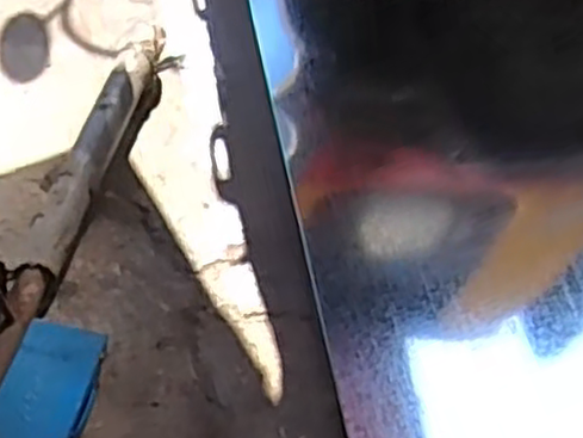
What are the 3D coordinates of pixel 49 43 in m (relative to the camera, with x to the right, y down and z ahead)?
(-0.584, -0.417, 2.122)

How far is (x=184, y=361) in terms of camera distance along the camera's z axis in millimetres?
1656

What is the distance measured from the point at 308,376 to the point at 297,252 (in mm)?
288

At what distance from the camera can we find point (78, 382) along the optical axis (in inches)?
60.63

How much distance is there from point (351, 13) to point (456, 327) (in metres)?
1.243

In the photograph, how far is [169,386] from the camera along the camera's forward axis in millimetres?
1592

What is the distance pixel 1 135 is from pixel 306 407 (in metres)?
0.918

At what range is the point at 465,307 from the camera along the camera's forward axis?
5.813ft

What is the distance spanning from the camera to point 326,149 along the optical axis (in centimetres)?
288.9

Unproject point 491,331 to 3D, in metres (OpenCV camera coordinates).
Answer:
(0.403, 0.229, 1.717)

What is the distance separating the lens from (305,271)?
181.3cm

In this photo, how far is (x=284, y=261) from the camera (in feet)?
6.009

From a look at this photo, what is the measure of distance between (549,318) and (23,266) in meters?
1.085

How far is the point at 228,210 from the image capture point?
190.3cm

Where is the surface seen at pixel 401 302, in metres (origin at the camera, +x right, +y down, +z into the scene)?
(0.229, 0.178, 1.788)

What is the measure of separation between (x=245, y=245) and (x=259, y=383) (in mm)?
328

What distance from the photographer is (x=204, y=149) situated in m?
2.002
